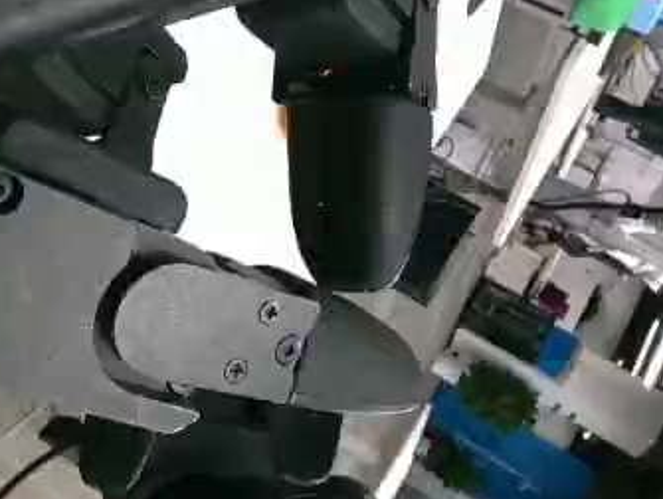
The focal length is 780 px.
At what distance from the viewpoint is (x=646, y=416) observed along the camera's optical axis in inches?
188.07

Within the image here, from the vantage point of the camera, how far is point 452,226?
2.272 m

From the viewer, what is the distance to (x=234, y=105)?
15.13 inches

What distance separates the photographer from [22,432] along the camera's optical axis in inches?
70.14

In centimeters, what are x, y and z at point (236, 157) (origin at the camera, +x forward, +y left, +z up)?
(41.7, 5.1, 5.0)

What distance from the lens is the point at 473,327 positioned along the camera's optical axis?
487.3 centimetres

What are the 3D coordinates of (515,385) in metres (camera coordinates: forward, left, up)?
(4.900, -1.129, -0.828)

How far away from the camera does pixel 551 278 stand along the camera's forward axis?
15.970ft

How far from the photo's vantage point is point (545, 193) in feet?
8.000

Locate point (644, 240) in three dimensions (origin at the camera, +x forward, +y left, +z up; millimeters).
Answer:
(2203, -879, 27)

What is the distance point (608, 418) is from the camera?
4823mm

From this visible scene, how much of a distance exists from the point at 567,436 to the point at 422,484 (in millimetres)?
986

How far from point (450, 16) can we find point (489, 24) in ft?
0.532

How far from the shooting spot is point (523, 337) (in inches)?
187.55

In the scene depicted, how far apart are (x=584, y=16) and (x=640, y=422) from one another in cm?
432.2
